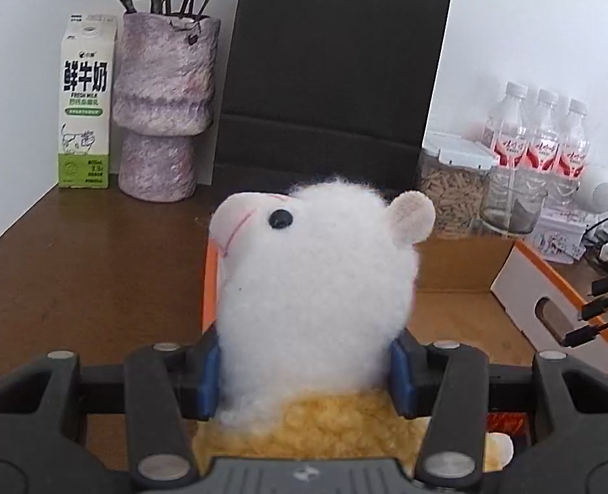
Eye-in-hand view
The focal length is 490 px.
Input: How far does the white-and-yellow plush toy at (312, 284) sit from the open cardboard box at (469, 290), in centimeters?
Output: 44 centimeters
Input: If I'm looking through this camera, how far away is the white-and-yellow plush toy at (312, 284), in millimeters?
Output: 123 millimeters
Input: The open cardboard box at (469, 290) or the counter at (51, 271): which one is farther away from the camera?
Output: The open cardboard box
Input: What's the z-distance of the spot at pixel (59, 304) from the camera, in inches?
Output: 16 inches
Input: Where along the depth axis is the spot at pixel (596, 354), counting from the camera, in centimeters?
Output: 36 centimeters
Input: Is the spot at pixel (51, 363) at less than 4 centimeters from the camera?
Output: No
